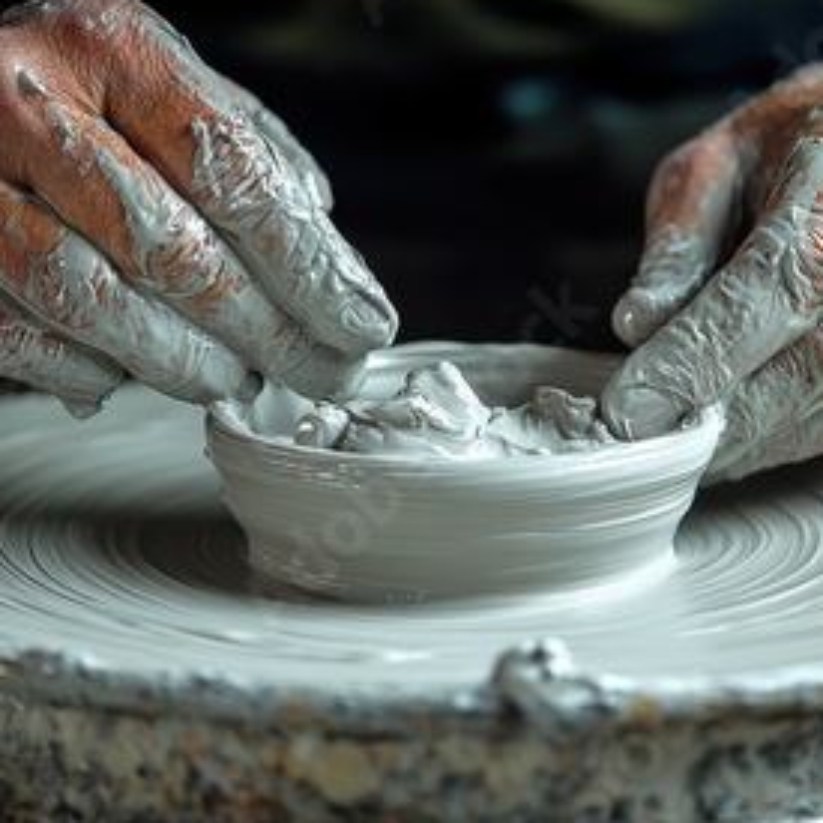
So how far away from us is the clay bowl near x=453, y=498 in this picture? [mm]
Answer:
The depth is 794 mm.
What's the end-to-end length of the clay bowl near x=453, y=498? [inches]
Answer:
Around 4.8 in long.
